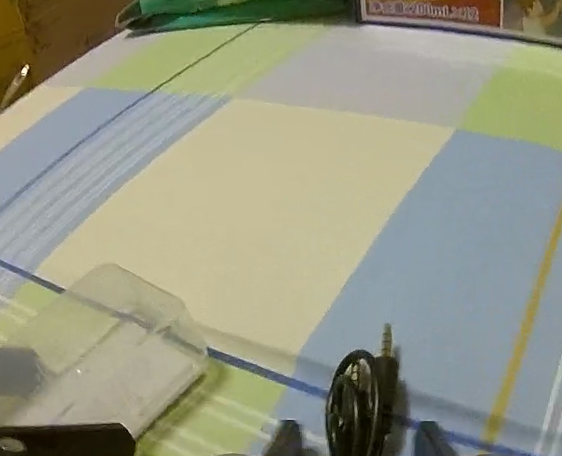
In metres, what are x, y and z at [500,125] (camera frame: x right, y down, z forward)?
(0.119, -0.059, 0.290)

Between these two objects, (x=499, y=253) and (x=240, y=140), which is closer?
(x=499, y=253)

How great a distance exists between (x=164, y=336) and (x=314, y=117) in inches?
6.83

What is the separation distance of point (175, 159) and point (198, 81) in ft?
0.34

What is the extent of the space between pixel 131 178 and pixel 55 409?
159 millimetres

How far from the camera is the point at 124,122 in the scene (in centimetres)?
36.6

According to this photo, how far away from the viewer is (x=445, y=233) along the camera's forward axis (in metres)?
0.23

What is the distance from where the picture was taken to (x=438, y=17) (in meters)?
0.40

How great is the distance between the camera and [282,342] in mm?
200

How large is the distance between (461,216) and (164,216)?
0.14 metres

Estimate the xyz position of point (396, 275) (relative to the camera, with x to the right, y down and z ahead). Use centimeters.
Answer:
(4.5, 1.8, 21.6)

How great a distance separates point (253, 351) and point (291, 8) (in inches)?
13.71

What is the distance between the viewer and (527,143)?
273 mm

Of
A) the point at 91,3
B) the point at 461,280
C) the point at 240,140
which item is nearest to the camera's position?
the point at 461,280

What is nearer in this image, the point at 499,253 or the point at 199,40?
the point at 499,253

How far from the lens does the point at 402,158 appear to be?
27.7cm

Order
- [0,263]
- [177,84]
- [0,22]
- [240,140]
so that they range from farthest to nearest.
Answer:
[0,22], [177,84], [240,140], [0,263]

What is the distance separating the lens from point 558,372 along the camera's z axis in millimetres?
167

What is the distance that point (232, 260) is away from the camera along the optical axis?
0.786 feet

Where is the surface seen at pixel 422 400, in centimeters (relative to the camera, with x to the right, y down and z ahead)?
(4.5, 5.5, 17.1)

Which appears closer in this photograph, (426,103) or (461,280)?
(461,280)

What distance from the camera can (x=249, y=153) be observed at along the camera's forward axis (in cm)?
30.4

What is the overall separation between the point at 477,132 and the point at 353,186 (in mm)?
80
